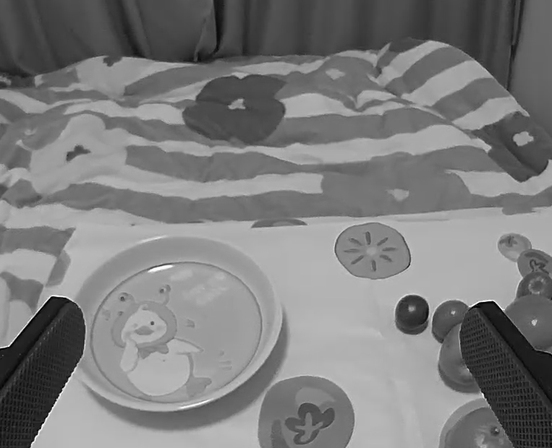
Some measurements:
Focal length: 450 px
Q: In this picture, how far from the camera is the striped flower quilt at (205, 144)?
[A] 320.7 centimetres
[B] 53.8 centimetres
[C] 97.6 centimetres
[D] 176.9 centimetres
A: [C] 97.6 centimetres
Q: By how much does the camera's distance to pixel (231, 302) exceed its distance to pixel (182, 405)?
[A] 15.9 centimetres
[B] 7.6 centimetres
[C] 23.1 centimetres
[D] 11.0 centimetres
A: [D] 11.0 centimetres
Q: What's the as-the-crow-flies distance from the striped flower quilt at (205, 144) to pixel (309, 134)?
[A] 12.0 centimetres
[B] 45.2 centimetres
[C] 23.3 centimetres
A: [C] 23.3 centimetres
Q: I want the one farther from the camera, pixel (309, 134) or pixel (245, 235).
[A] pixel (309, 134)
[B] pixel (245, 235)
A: [A] pixel (309, 134)
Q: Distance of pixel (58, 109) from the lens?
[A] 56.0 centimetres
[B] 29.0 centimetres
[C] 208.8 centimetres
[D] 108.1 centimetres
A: [D] 108.1 centimetres
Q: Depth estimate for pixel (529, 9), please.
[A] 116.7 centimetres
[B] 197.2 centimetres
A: [A] 116.7 centimetres
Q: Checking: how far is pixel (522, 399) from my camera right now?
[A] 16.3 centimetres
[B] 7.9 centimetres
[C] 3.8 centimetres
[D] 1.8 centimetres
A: [B] 7.9 centimetres
